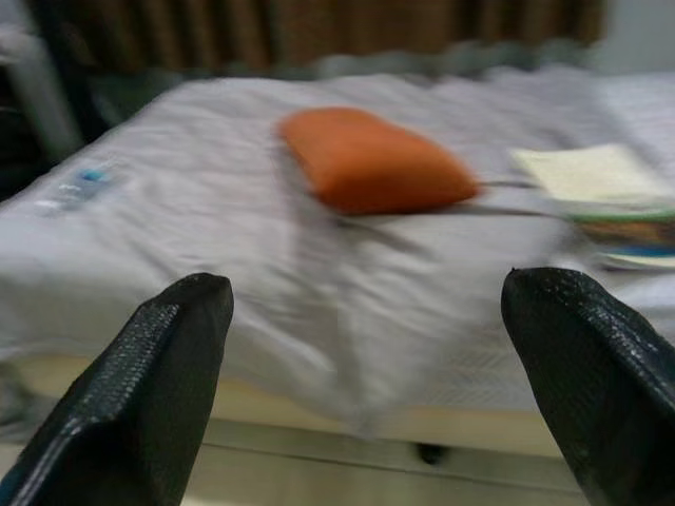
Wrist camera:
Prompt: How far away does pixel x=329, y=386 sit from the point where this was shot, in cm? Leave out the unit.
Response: 61.7

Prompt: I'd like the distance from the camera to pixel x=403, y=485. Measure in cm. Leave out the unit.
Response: 81.3

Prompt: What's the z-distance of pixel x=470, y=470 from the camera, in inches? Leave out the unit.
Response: 32.3

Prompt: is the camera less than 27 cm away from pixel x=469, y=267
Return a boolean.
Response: False

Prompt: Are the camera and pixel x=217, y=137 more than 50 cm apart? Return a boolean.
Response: True

